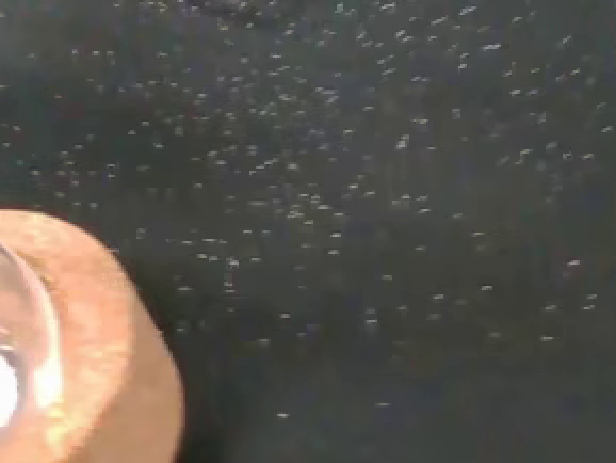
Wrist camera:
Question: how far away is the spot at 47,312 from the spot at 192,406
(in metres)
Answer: 0.038 m

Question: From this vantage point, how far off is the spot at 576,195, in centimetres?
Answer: 28.2 cm

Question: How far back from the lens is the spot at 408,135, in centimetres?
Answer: 30.5 cm

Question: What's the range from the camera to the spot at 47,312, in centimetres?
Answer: 24.6 cm

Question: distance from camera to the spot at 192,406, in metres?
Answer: 0.266 m

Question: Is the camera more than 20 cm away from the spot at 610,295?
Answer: yes

